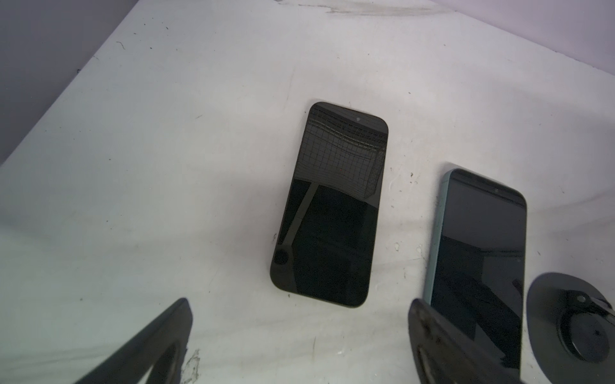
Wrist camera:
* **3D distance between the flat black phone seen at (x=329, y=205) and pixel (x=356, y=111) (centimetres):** 9.4
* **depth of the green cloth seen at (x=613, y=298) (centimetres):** Not found.
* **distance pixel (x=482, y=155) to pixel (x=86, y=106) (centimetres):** 35.3
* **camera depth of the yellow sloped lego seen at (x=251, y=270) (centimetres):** Not in view.
